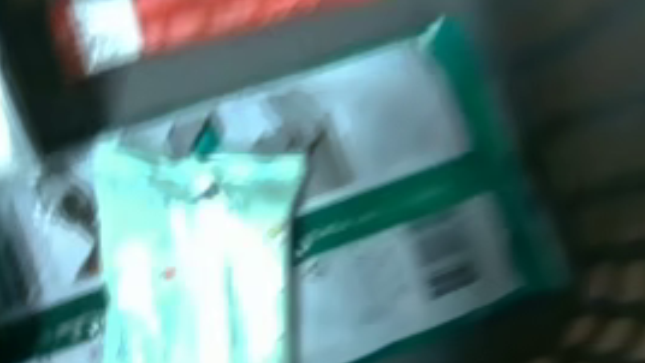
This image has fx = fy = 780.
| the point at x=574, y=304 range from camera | 370 millimetres |
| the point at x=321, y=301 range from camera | 343 millimetres |
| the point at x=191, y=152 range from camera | 334 millimetres |
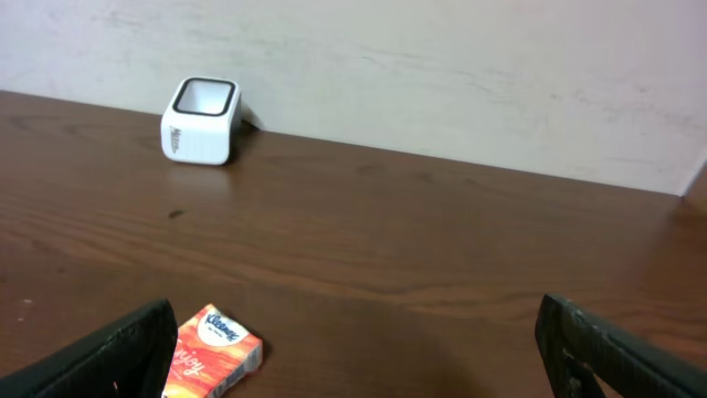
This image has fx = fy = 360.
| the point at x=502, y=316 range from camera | 320 millimetres |
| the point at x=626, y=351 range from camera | 66 millimetres |
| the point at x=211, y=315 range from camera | 246 millimetres |
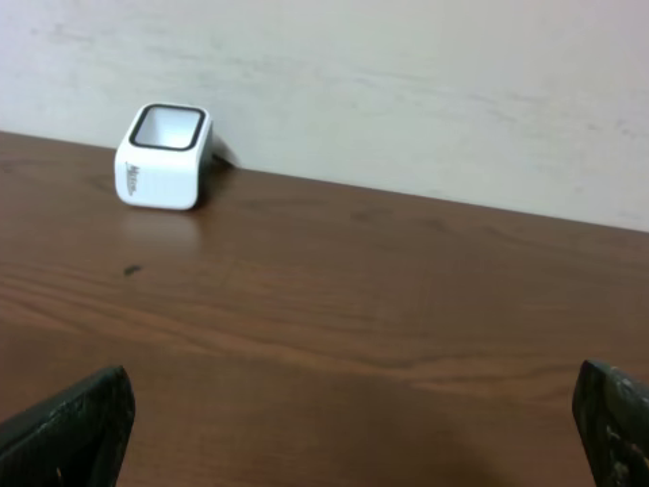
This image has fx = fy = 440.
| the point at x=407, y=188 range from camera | 596 millimetres |
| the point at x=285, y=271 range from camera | 420 millimetres |
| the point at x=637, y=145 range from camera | 523 millimetres |
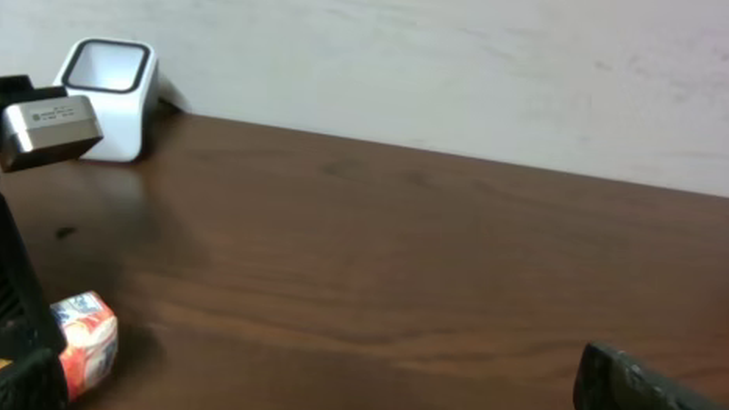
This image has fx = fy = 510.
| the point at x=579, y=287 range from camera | 429 millimetres |
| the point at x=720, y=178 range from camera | 627 millimetres |
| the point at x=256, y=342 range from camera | 311 millimetres |
